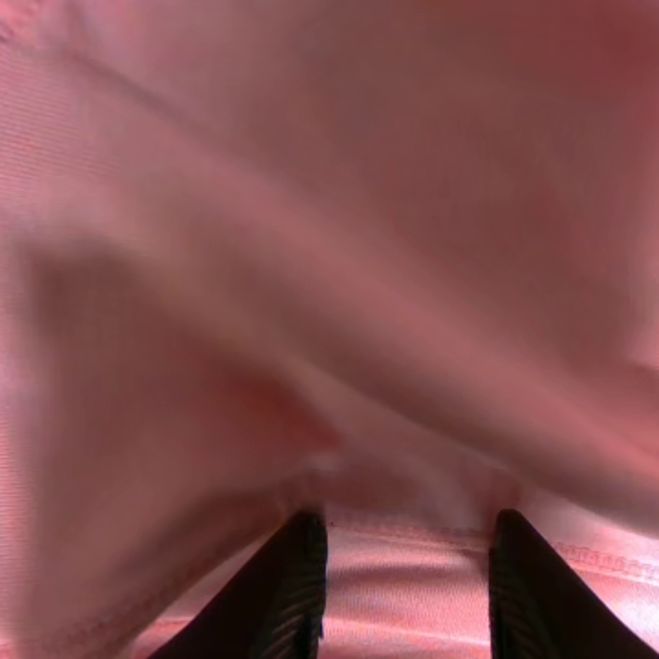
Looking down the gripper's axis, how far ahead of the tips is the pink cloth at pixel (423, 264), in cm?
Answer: 1.0 centimeters
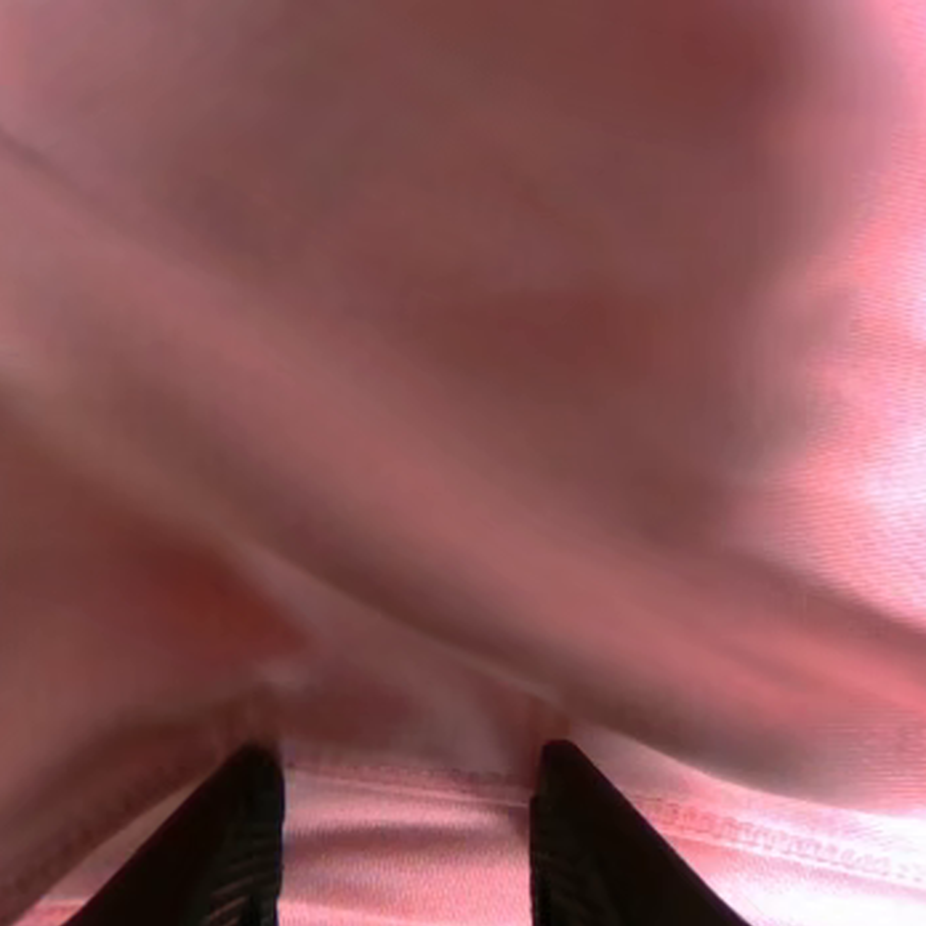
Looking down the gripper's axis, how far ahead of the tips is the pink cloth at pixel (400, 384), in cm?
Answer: 1.2 centimeters
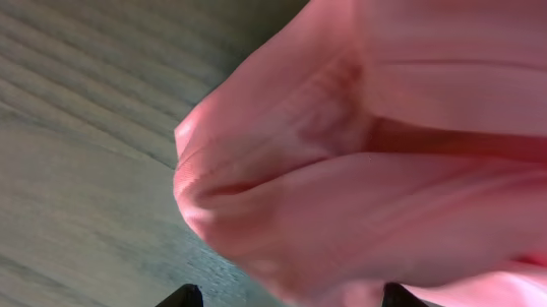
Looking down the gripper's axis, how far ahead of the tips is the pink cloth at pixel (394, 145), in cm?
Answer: 1.8 centimeters
